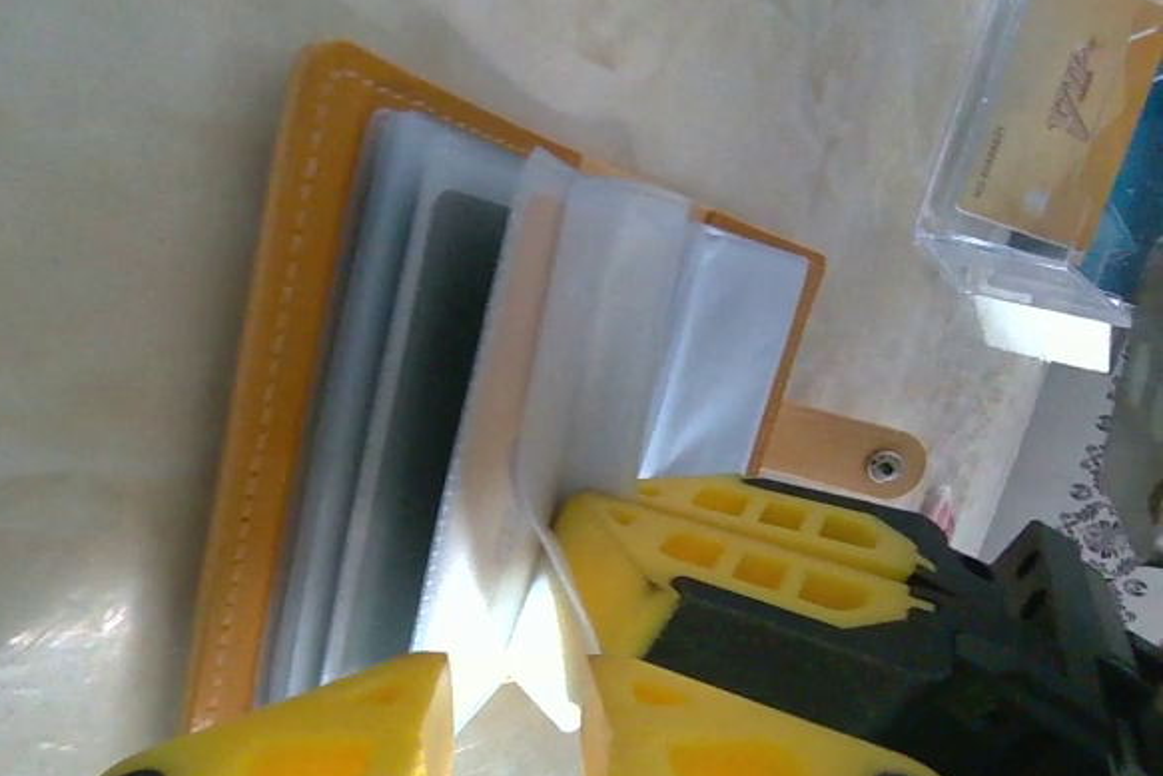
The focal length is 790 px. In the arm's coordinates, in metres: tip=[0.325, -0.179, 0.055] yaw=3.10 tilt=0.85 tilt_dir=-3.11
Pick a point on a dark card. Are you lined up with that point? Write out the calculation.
Dark card: pixel (455, 399)
Where the gripper would land if lowered vertically: (328, 569)
Offset right in the picture ≈ 0.027 m
Offset up in the picture ≈ 0.018 m
Picture right, in the arm's axes = (cos(yaw), sin(yaw)) = (cos(3.10), sin(3.10)) = (-0.999, 0.042)
Picture up, in the arm's axes = (-sin(yaw), cos(yaw)) = (-0.042, -0.999)
Move = offset right × picture right + offset up × picture up = 0.027 × (-0.999, 0.042) + 0.018 × (-0.042, -0.999) = (-0.028, -0.017) m
New position = tip + move = (0.325, -0.179) + (-0.028, -0.017) = (0.297, -0.196) m
Length of the move = √((-0.028)² + (-0.017)²) = 0.033 m
Lined up (within 0.02 m)? 0.033 ≥ 0.02, so no
